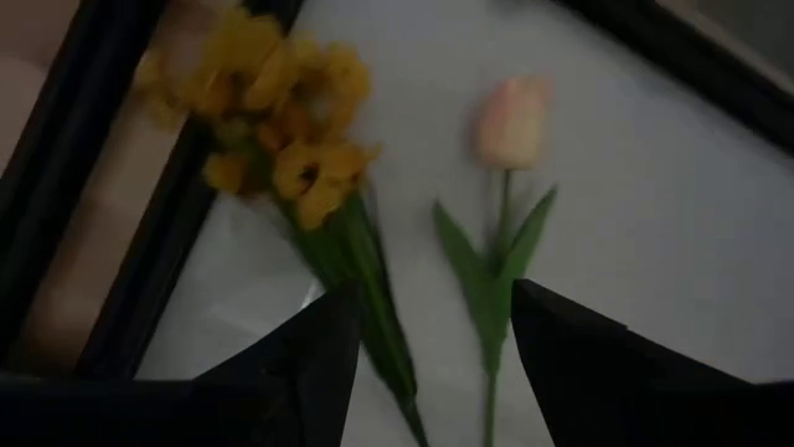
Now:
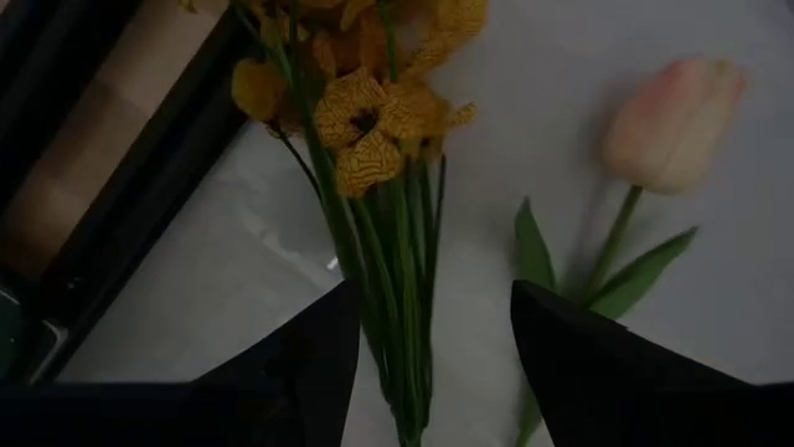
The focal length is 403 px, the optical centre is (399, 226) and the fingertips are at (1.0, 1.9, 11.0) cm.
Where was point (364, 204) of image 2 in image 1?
[323, 230]
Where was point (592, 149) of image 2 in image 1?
[470, 150]
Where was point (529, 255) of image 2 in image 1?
[450, 237]
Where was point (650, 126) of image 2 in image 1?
[500, 127]
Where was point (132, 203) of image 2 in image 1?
[141, 285]
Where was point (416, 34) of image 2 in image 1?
[326, 108]
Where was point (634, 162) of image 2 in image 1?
[499, 153]
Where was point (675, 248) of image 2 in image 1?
[545, 206]
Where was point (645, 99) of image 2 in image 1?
[492, 111]
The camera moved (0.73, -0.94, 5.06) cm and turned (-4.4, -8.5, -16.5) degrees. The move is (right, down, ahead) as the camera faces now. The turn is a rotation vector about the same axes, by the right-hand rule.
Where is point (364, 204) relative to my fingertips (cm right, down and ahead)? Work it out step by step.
Same point in image 1: (323, 230)
Lens distortion: small
Without the rotation = (323, 230) rotated by (4.4, 8.5, 16.5) degrees = (389, 187)
Disparity in x = 389 - 364 = 25 px
Pixels from centre = 389 - 399 = -10 px
Depth = (focal length * move right - pixels from centre * move ahead) / disparity = (403 * 0.73 - (-10) * 5.06) / 25 = (294.19 - (-50.6)) / 25 = 344.79 / 25 = 13.8 cm
Right of the camera = (x - centre x) * depth / focal length = (364 - 399) * 13.8 / 403 = -1.2 cm
Down from the camera = (y - centre y) * depth / focal length = (204 - 226) * 13.8 / 403 = -0.8 cm
From the fingertips = (right, down, depth) - fingertips = (-1.2, -0.8, 13.8) - (1.0, 1.9, 11.0) = (-2.2, -2.7, 2.8) cm
If I closed now, would that point be between the fingertips? no
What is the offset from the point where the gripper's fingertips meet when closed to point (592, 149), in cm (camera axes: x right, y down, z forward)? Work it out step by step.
Same point in image 1: (470, 150)
Lens distortion: small
Without the rotation = (470, 150) rotated by (4.4, 8.5, 16.5) degrees = (559, 148)
Disparity in x = 559 - 592 = -33 px
Pixels from centre = 559 - 399 = 160 px
Depth = (focal length * move right - pixels from centre * move ahead) / disparity = (403 * 0.73 - 160 * 5.06) / (-33) = (294.19 - 809.6) / (-33) = -515.41 / (-33) = 15.6 cm
Right of the camera = (x - centre x) * depth / focal length = (592 - 399) * 15.6 / 403 = 7.5 cm
Down from the camera = (y - centre y) * depth / focal length = (149 - 226) * 15.6 / 403 = -3.0 cm
From the fingertips = (right, down, depth) - fingertips = (7.5, -3.0, 15.6) - (1.0, 1.9, 11.0) = (6.5, -4.9, 4.6) cm
If I closed now, would that point be between the fingertips? no
